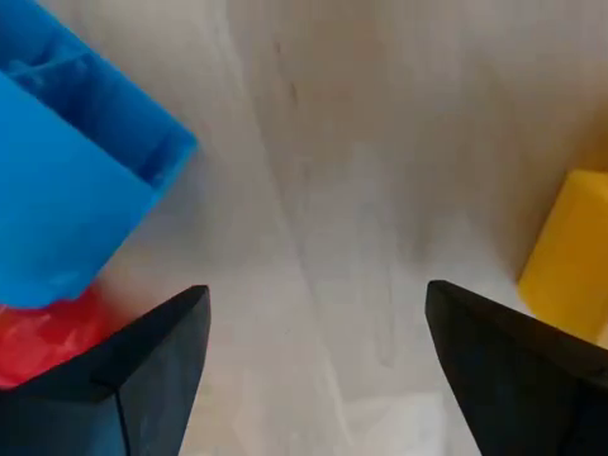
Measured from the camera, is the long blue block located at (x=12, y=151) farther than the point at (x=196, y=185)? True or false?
False.
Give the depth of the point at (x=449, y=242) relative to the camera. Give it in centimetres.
11.8 centimetres.
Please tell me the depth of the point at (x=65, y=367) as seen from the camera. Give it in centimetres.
6.0 centimetres.
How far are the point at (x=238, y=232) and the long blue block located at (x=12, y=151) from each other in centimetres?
6.0 centimetres.
